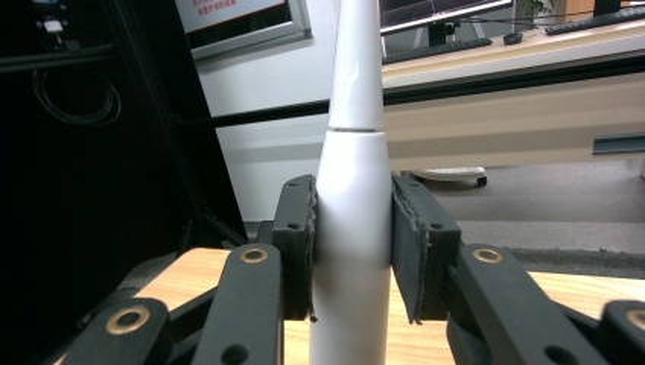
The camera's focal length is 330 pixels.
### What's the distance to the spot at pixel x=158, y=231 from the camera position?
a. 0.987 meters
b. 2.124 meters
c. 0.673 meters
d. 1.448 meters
d. 1.448 meters

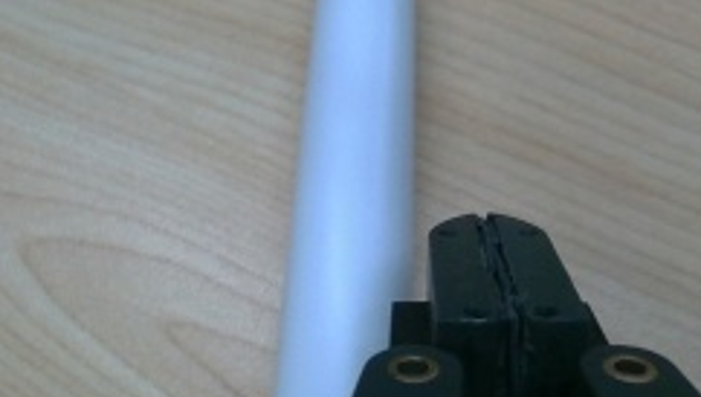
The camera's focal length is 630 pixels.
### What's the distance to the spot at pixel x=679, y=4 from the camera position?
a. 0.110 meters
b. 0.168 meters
b. 0.168 meters

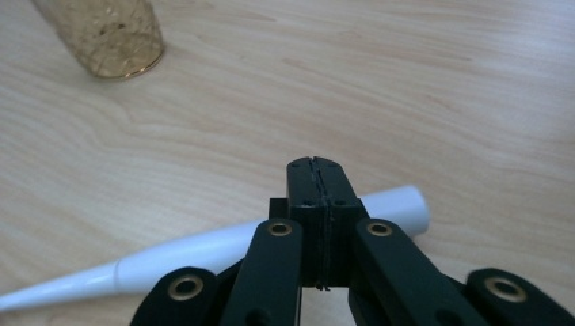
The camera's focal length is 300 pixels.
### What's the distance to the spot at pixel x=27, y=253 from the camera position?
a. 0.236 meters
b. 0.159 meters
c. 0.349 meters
b. 0.159 meters

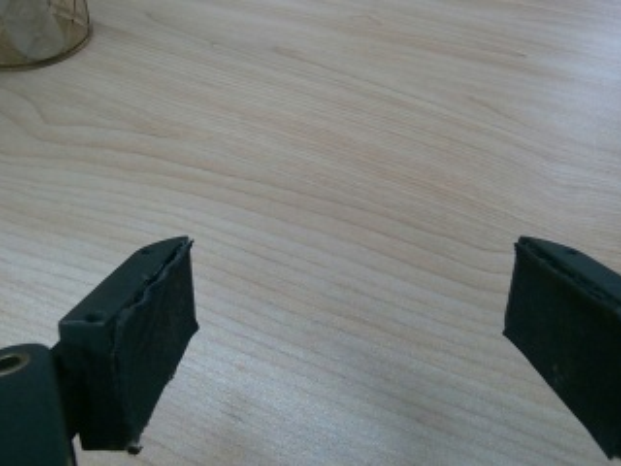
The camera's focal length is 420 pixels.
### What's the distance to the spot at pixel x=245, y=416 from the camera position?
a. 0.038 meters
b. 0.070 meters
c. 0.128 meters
c. 0.128 meters

